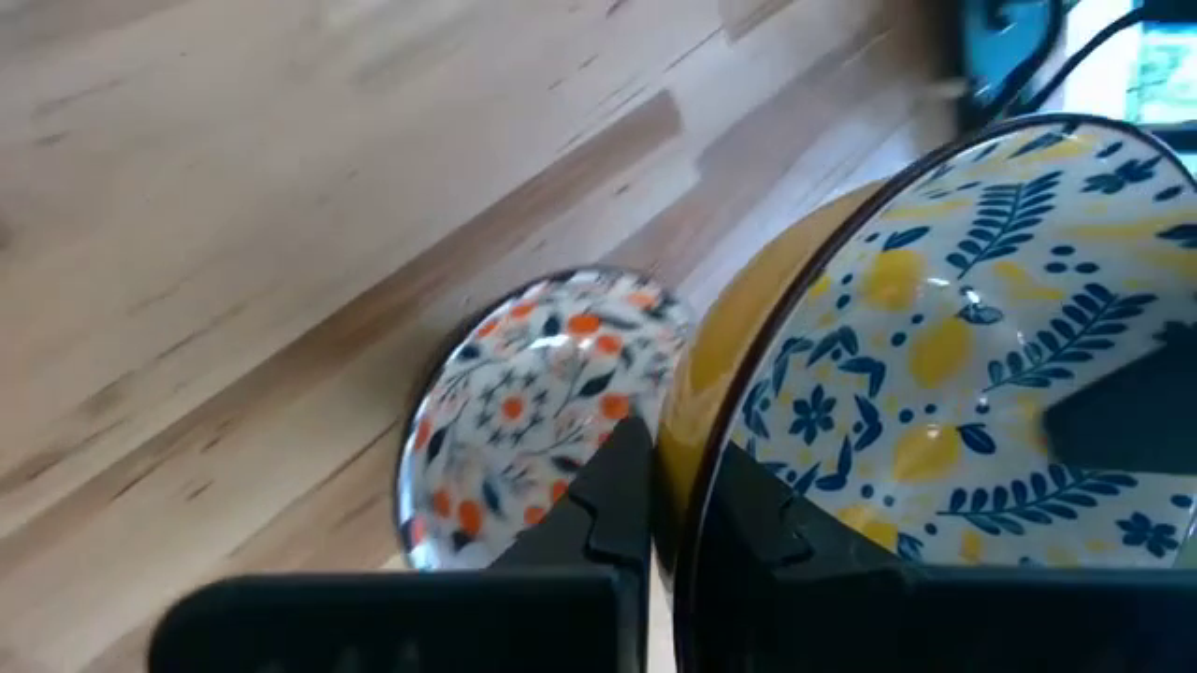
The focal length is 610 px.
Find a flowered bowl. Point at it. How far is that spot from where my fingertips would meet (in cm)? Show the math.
Where the fingertips would meet: pixel (669, 441), depth ≈ 10.9 cm
Flowered bowl: pixel (563, 361), depth ≈ 23.7 cm
Ahead = object depth − fingertip depth = 23.7 − 10.9 = 12.8 cm
Right of the fingertips ≈ -2.9 cm
Down from the fingertips ≈ -0.9 cm
Total distance = √(ahead² + right² + down²) = √(12.8² + (-2.9)² + (-0.9)²) = 13.2 cm
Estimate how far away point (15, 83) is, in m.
0.138
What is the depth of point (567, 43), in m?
0.221
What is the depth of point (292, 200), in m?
0.178
